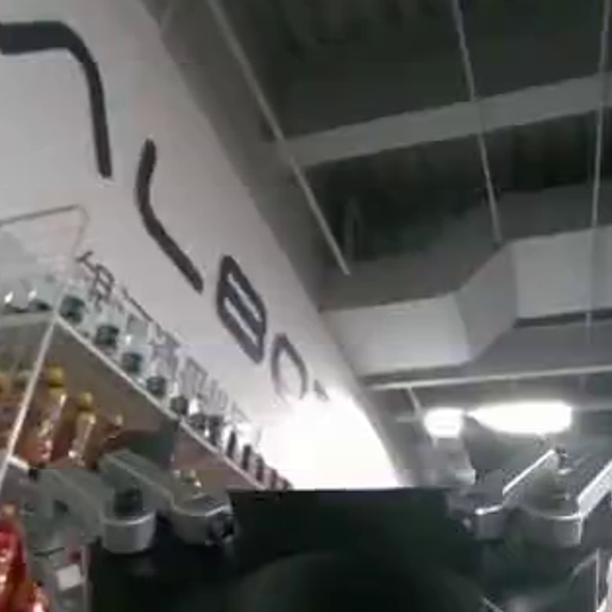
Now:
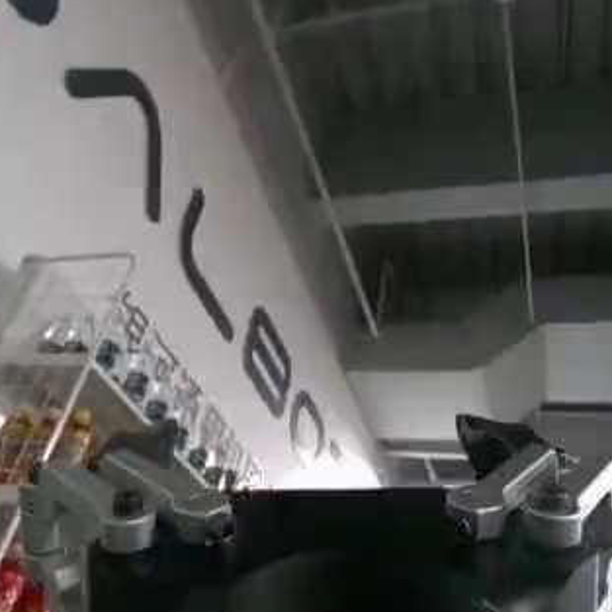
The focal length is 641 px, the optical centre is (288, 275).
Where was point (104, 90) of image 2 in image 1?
[36, 45]
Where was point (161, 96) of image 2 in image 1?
[97, 47]
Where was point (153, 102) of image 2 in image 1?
[90, 54]
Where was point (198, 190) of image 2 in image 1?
[149, 142]
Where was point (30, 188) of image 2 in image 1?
out of view
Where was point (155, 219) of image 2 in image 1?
[107, 175]
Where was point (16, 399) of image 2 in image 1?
out of view
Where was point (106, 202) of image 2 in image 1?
[54, 160]
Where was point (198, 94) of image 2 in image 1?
[136, 42]
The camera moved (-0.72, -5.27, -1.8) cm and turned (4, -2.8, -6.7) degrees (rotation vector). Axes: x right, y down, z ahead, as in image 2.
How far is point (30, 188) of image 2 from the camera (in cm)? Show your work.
Same point in image 1: out of view, so can't triangulate
Depth ≈ 158.7 cm
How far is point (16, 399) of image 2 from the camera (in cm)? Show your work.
Same point in image 1: out of view, so can't triangulate
Depth ≈ 137.0 cm
